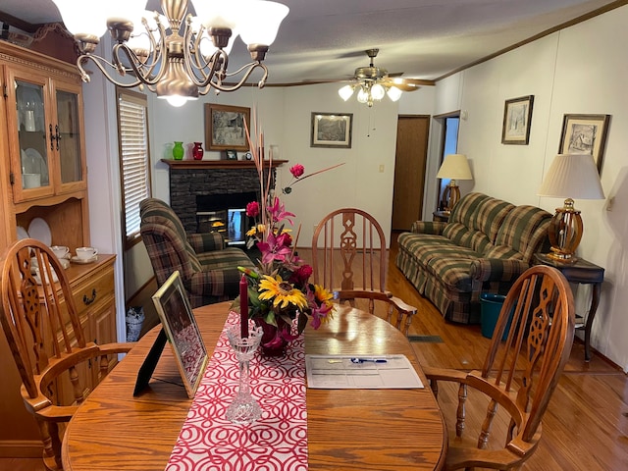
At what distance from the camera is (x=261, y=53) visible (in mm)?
1609

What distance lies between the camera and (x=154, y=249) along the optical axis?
10.4ft

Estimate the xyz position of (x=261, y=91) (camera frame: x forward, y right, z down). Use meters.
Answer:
(6.34, -0.70, -1.92)

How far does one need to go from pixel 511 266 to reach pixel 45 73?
10.9 feet

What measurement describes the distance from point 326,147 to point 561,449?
491cm

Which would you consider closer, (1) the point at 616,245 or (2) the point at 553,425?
(2) the point at 553,425

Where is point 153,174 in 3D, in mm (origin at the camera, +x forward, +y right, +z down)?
(5105, -1728, -660)

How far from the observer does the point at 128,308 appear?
12.5 ft

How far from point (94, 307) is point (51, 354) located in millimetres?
424

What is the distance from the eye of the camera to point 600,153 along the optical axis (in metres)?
3.48

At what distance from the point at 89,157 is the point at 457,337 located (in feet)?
9.60

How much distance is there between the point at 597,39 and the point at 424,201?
4.36m

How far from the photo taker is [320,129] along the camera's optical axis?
6.54m

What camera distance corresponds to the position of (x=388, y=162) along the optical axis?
6.61m

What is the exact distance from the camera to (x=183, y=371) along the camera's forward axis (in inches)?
54.1

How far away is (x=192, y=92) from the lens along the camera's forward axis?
63.4 inches

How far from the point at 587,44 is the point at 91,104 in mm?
3567

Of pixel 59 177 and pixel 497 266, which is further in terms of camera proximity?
pixel 497 266

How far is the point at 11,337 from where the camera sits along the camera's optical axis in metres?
1.42

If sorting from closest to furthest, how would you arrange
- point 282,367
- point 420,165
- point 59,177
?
point 282,367 < point 59,177 < point 420,165

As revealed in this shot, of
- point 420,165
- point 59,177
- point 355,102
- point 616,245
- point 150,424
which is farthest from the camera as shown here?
point 420,165

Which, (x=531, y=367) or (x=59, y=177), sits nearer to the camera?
(x=531, y=367)

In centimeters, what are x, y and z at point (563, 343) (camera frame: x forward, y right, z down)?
(125, 66, 29)
